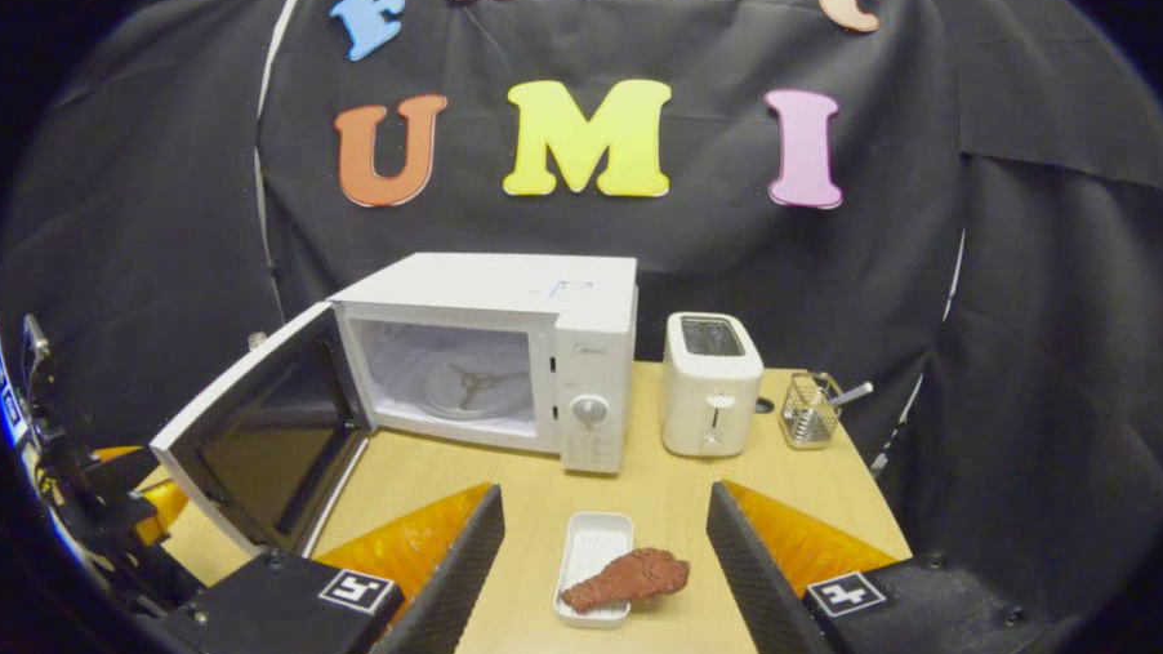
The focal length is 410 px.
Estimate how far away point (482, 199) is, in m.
0.851
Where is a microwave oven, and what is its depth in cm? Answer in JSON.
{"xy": [507, 354], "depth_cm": 67.9}
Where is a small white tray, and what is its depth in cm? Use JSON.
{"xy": [595, 560], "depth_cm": 36.6}
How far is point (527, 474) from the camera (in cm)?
51.7
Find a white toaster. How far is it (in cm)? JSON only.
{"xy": [709, 383], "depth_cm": 50.1}
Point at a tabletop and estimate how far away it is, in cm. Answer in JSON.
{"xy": [655, 631], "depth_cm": 28.8}
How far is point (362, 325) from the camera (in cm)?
50.9
